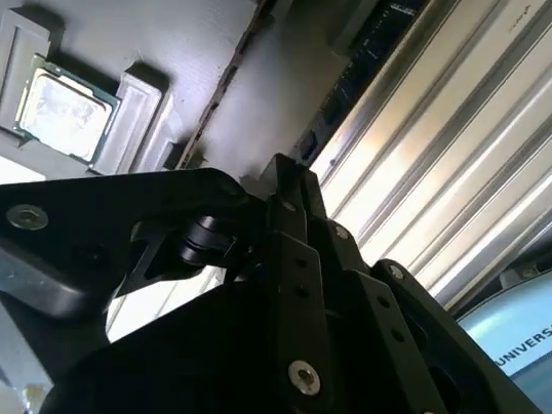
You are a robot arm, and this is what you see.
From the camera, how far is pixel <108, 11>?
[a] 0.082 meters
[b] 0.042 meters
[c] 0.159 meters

c

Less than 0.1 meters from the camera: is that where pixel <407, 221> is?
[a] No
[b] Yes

a

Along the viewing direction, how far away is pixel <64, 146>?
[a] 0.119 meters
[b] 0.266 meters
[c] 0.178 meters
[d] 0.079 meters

c

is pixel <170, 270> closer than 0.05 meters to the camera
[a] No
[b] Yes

a

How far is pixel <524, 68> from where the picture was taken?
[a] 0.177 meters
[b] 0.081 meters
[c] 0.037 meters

a

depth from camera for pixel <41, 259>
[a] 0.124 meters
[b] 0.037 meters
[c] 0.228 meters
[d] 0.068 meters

d

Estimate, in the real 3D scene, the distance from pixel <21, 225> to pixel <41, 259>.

0.009 meters

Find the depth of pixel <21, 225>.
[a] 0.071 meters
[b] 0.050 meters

a

